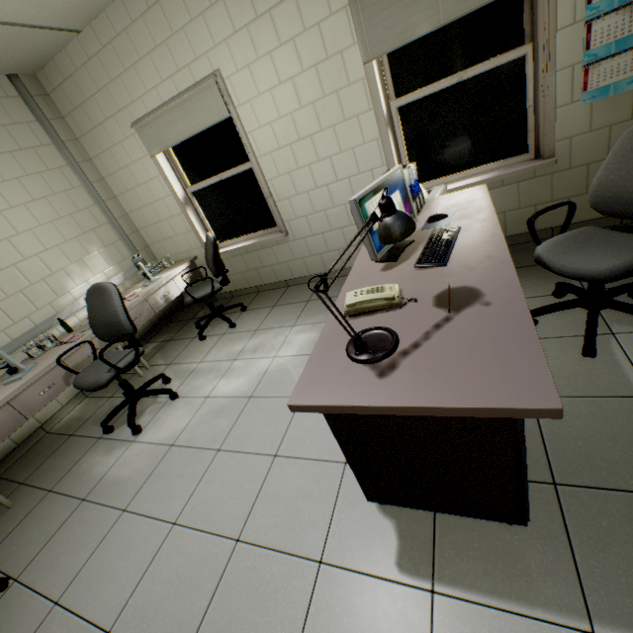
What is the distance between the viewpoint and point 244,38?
9.49ft

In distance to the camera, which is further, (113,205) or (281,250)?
(113,205)

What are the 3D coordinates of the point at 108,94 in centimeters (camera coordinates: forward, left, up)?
(361, 237, 253)

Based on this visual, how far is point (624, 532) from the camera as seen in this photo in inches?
47.3

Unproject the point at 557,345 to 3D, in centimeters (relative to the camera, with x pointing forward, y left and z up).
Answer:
(201, -153, -19)

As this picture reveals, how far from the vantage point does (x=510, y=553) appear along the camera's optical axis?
1270 mm

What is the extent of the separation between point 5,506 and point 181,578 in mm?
2157

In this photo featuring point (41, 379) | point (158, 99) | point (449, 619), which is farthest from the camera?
point (158, 99)

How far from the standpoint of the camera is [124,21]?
312 cm

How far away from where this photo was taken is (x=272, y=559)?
1569mm

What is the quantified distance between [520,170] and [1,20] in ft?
15.0

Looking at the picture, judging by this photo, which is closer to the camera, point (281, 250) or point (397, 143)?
point (397, 143)

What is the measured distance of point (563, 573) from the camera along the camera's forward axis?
3.84ft

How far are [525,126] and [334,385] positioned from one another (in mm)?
3038

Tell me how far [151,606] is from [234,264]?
12.0 feet

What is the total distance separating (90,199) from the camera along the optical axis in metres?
4.12

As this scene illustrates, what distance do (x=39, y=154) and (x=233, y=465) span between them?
4210 millimetres

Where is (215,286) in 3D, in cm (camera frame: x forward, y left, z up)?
(380, 122, 36)

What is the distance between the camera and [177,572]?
1.68m

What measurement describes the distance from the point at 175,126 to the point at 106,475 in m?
3.54

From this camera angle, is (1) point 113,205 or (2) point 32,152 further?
(1) point 113,205

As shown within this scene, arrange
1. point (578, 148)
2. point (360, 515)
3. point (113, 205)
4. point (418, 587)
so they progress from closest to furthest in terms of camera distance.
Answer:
point (418, 587)
point (360, 515)
point (578, 148)
point (113, 205)

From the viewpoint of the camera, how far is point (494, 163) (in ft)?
9.69
